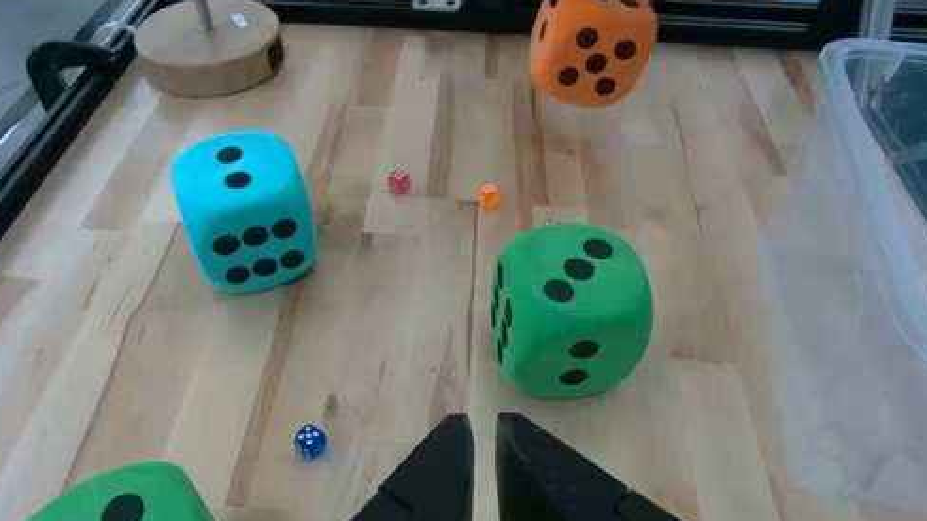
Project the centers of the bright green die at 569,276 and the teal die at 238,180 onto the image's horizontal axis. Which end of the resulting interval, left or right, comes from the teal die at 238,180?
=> left
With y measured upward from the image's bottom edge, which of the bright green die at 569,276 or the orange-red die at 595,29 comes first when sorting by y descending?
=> the orange-red die
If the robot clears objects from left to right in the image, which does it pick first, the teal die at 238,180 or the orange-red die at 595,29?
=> the teal die
